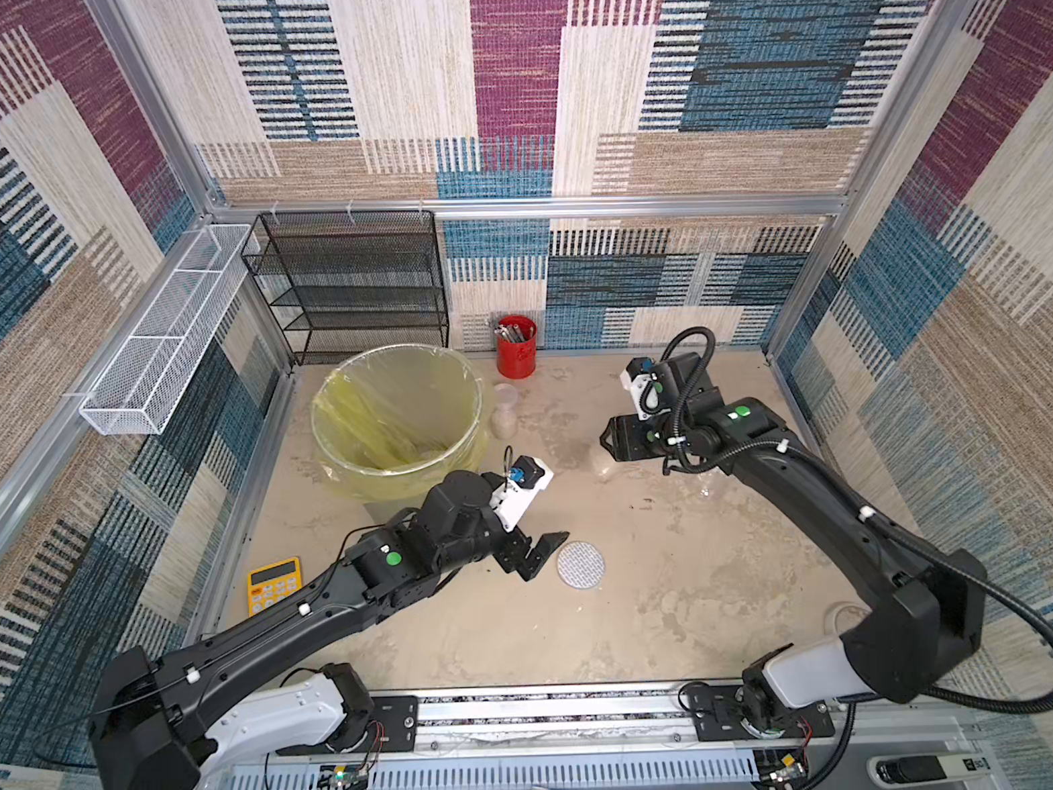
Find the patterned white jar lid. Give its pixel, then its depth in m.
(580, 564), 0.893 m
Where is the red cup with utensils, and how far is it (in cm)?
(516, 335), 105.8 cm
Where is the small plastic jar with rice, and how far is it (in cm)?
(504, 419), 104.1 cm
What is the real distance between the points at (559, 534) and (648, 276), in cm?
67.3
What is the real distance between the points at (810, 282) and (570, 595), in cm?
83.5
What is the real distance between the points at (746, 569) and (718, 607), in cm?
9.2
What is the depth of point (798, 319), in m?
1.17
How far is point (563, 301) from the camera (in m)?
1.16
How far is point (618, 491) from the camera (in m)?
1.00
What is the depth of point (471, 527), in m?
0.56
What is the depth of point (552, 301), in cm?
116.3
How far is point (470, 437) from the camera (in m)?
0.75
